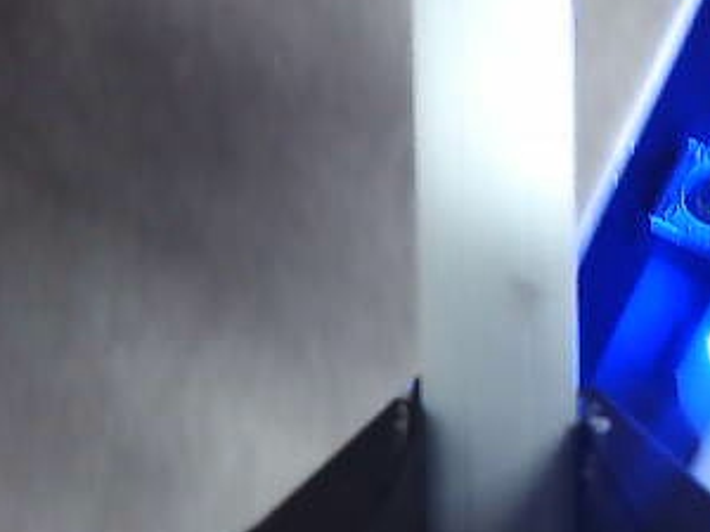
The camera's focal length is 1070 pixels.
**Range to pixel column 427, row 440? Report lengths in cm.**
11.7 cm.

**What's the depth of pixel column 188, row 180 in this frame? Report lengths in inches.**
9.0 in.

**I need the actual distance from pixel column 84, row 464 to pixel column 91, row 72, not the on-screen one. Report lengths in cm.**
8.1 cm.

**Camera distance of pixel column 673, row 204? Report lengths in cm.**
86.0 cm.

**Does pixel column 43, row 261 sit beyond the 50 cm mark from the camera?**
No.

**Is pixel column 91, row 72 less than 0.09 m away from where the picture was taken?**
No.

